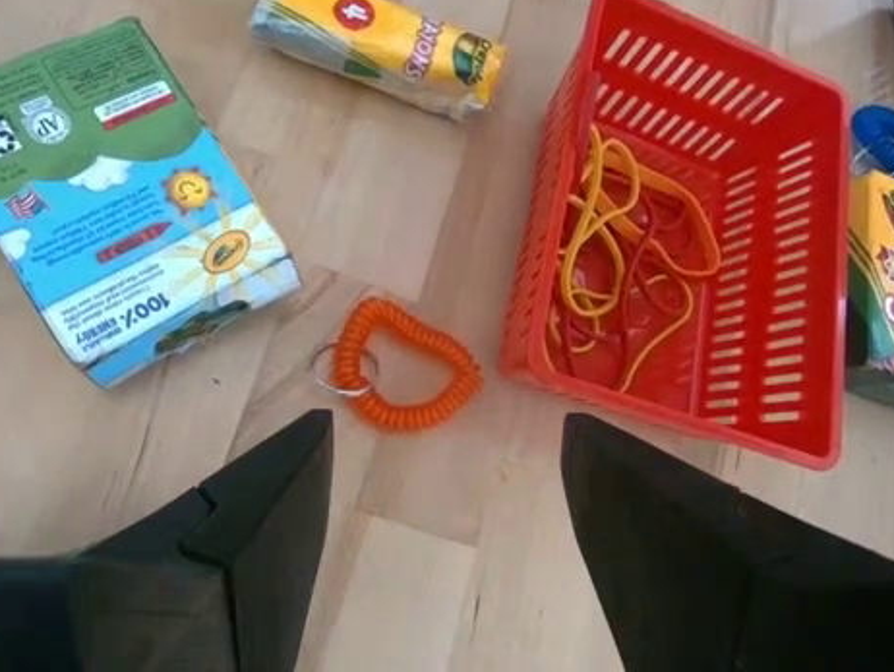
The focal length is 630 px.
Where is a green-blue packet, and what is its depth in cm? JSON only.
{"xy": [128, 188], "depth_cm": 19.4}
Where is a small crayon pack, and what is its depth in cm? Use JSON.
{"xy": [376, 45], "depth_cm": 23.3}
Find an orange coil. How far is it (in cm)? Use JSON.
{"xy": [407, 363], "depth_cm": 23.2}
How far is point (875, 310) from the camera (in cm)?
26.3
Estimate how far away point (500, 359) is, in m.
0.237
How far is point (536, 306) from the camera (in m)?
0.187
